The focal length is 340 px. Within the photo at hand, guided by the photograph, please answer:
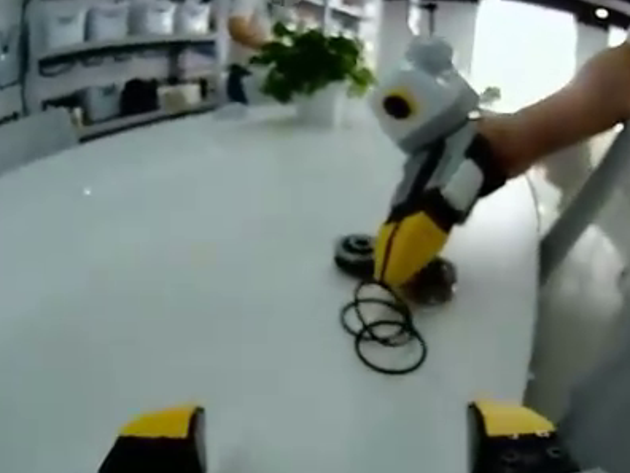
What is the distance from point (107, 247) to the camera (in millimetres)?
297

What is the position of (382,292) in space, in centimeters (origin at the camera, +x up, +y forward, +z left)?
(-4.1, 24.1, -4.9)

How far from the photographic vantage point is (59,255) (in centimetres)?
28.1

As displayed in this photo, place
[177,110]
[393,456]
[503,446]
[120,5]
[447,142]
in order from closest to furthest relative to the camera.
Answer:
[503,446] → [393,456] → [447,142] → [120,5] → [177,110]

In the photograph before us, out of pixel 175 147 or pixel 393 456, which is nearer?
pixel 393 456

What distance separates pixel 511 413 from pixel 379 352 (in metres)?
0.11

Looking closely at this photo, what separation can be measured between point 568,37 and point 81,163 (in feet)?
18.35

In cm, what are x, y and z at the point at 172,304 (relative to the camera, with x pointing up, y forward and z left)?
(-4.8, 22.4, 10.2)

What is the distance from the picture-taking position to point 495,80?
4.18m

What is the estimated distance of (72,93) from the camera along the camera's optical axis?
1.90 m

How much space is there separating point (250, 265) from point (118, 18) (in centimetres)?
225.0

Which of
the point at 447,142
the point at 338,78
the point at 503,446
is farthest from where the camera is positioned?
the point at 338,78

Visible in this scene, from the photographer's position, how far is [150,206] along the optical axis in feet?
1.28

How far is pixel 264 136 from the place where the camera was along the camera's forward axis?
77.2 centimetres

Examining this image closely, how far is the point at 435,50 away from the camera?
219 mm

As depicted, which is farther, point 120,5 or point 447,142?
point 120,5

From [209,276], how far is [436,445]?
202 mm

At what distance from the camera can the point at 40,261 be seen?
269 mm

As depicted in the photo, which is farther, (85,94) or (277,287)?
(85,94)

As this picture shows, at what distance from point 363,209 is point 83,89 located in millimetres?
2395

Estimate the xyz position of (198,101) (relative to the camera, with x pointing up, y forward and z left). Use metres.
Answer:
(1.114, 2.509, 0.964)

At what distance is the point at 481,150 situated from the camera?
213 millimetres

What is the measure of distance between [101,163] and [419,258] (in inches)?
27.58
